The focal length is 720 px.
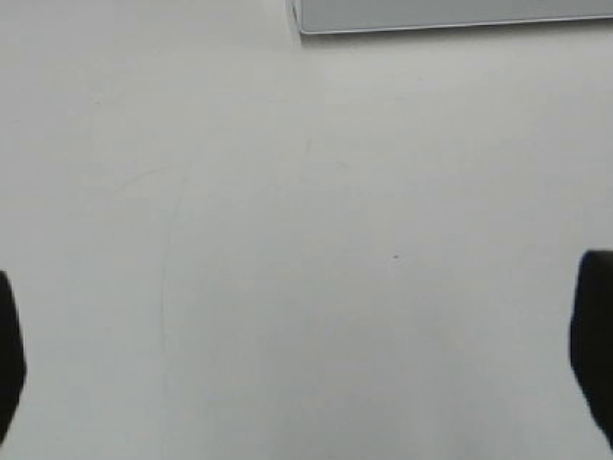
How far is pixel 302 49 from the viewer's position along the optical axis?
0.53 m

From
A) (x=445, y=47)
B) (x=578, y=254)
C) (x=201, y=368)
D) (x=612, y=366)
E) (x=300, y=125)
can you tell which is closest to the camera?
(x=612, y=366)

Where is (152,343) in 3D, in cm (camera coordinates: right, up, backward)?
(-8.3, -6.1, -39.8)

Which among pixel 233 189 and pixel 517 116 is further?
pixel 517 116

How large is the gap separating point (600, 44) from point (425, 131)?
16.5 centimetres

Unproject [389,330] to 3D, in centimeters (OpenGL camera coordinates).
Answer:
(4.6, -5.4, -40.4)

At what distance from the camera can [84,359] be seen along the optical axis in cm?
39.3

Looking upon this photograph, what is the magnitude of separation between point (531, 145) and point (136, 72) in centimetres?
28.2

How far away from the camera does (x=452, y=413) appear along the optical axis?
14.91 inches

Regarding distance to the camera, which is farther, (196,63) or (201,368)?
(196,63)

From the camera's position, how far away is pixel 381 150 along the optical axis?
477mm

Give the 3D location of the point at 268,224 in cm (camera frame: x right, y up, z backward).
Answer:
(-2.3, 0.3, -44.3)

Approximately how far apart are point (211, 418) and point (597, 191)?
272mm

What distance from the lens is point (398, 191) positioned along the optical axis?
0.46 meters

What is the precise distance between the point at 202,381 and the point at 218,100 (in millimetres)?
205

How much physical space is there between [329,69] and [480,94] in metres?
0.11

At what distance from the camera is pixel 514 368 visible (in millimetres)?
393

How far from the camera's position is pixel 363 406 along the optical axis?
1.247 feet

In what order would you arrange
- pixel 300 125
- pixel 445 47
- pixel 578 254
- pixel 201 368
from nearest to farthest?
pixel 201 368, pixel 578 254, pixel 300 125, pixel 445 47

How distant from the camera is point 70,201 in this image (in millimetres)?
451

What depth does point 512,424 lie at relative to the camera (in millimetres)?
376

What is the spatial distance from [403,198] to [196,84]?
0.17 meters

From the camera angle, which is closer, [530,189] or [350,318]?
[350,318]
